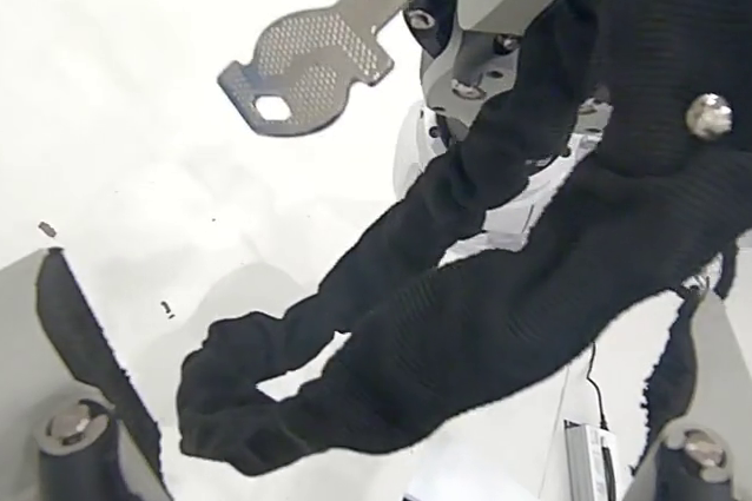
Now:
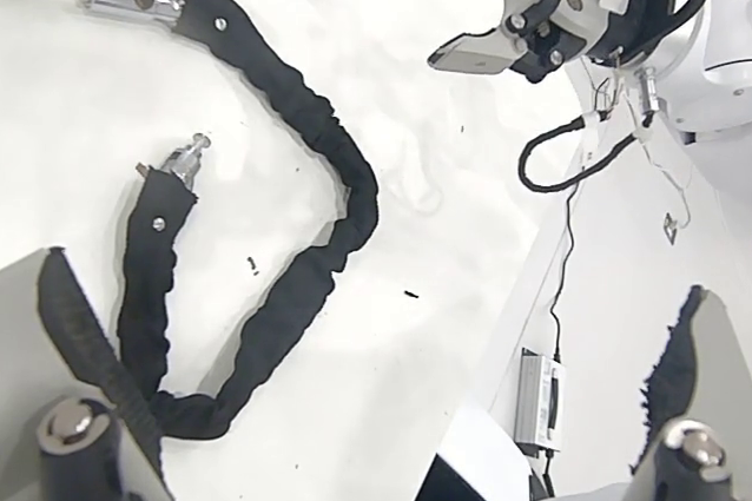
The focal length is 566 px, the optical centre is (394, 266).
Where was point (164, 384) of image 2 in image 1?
hidden
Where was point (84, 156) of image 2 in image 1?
out of view
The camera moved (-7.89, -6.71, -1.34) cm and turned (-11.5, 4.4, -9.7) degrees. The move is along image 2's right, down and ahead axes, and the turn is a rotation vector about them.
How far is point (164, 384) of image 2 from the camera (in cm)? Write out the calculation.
In image 1: hidden, so can't triangulate
Depth ≈ 29.7 cm
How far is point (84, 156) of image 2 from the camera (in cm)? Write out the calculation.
In image 1: out of view, so can't triangulate
Depth ≈ 28.6 cm
